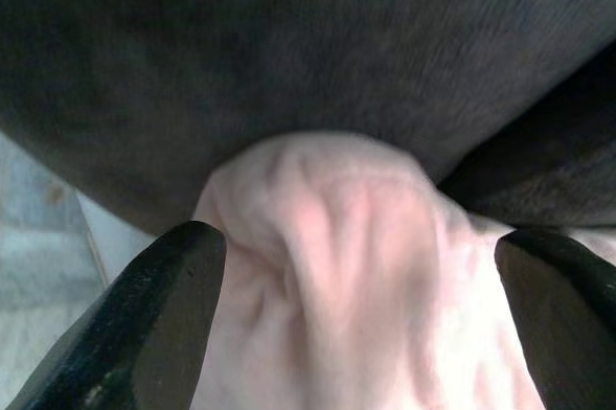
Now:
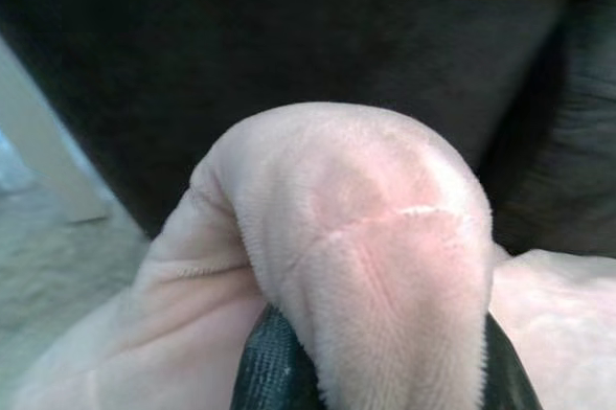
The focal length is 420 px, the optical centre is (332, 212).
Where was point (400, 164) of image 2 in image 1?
moved
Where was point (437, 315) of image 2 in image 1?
moved
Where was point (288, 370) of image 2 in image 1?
moved
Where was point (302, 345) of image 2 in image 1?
moved
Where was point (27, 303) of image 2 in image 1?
out of view
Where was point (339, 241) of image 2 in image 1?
moved
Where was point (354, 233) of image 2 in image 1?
moved
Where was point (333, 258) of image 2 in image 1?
moved
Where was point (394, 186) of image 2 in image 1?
moved
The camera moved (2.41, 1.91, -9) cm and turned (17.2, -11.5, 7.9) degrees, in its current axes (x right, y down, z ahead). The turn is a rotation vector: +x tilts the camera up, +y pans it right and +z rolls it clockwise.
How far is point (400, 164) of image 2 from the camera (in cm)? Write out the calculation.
Match in image 1: it moved, so can't triangulate
Depth ~ 6.4 cm
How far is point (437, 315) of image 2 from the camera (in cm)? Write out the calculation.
Match in image 1: it moved, so can't triangulate
Depth ~ 5.7 cm
